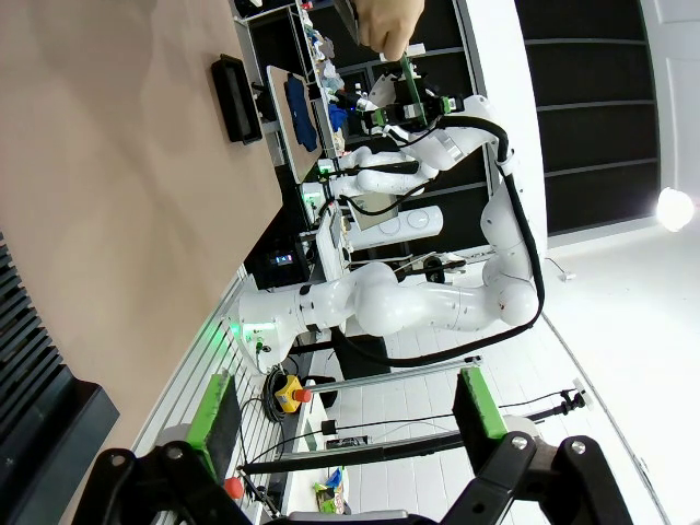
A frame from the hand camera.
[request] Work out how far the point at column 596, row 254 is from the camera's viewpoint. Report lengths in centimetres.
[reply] 447.0 cm
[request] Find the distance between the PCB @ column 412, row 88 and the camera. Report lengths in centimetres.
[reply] 56.7 cm
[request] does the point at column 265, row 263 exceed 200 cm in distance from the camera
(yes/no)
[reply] Yes
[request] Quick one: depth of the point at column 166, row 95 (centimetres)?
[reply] 48.1 cm
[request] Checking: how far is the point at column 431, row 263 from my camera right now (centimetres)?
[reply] 201.5 cm
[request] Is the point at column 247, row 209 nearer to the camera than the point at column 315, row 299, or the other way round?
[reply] The point at column 247, row 209
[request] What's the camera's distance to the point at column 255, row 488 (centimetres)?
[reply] 71.9 cm
